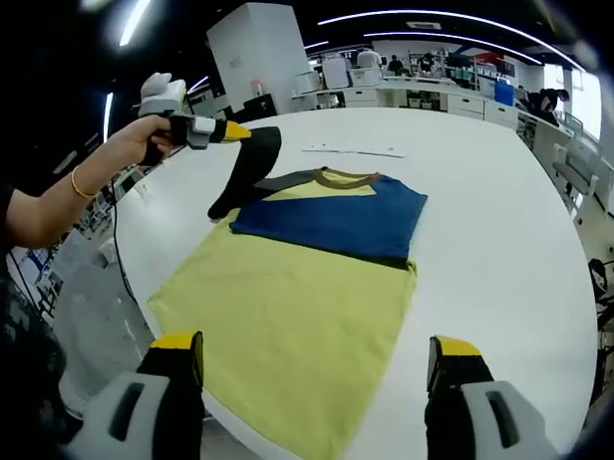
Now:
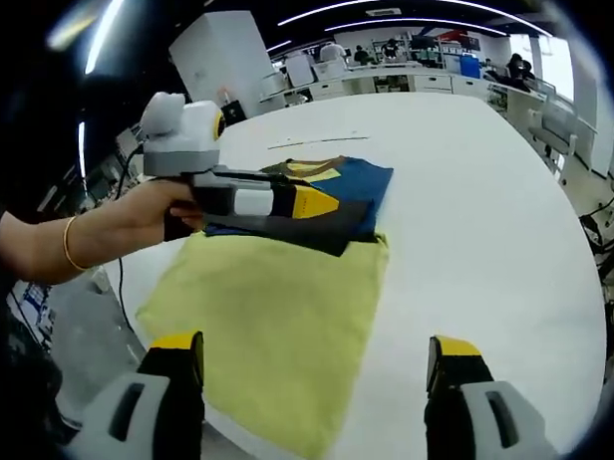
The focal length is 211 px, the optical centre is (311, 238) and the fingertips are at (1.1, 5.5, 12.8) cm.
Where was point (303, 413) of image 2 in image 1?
[315, 422]
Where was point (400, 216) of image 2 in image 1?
[430, 245]
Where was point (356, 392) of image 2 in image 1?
[372, 411]
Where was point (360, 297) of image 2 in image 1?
[385, 319]
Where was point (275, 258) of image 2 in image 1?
[304, 266]
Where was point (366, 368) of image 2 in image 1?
[385, 389]
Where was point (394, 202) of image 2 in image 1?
[425, 231]
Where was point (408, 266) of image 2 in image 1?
[432, 296]
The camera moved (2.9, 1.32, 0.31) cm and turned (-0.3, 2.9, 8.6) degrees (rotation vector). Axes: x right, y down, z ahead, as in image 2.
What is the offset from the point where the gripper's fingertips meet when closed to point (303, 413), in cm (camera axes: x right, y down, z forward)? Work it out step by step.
In image 1: (315, 422)
Lens distortion: too large to triangulate
Estimated depth ≈ 13.2 cm
Right of the camera ≈ -0.7 cm
Down from the camera ≈ 14.6 cm
From the fingertips = (right, down, depth) - fingertips = (-0.7, 14.6, 13.2) - (1.1, 5.5, 12.8) = (-1.8, 9.1, 0.4) cm
Is that point where the fingertips would close? no
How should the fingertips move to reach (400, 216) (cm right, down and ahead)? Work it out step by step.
In image 1: (430, 245)
Lens distortion: too large to triangulate
Estimated depth ≈ 25.0 cm
Right of the camera ≈ 11.2 cm
Down from the camera ≈ -2.8 cm
From the fingertips = (right, down, depth) - fingertips = (11.2, -2.8, 25.0) - (1.1, 5.5, 12.8) = (10.1, -8.3, 12.2) cm
Is that point where the fingertips would close? no
